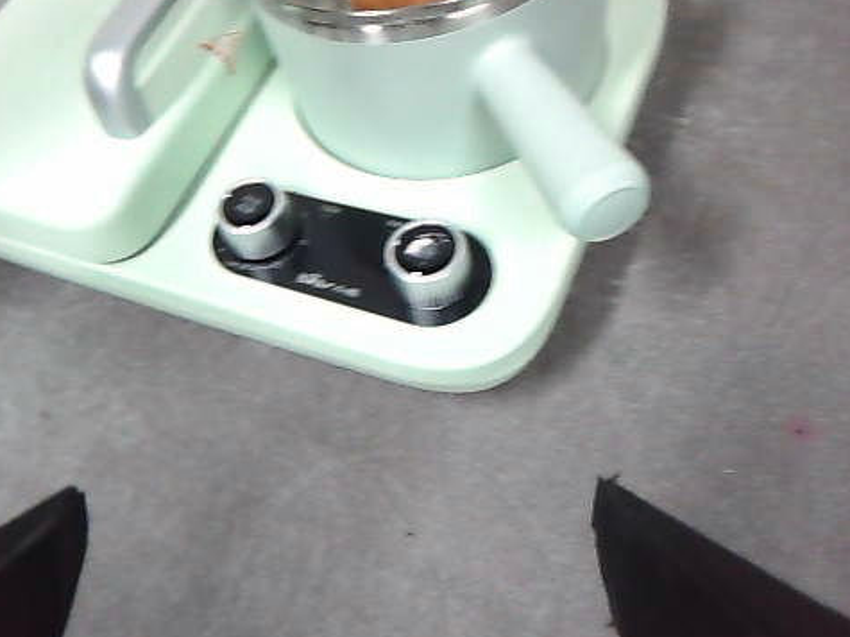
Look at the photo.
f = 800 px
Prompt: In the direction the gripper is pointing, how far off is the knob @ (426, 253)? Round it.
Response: 21 cm

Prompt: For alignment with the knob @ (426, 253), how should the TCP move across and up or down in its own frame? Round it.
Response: Right by 4 cm, then down by 2 cm

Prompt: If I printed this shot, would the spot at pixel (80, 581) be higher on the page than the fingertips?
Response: No

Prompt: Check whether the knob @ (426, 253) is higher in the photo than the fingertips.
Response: Yes

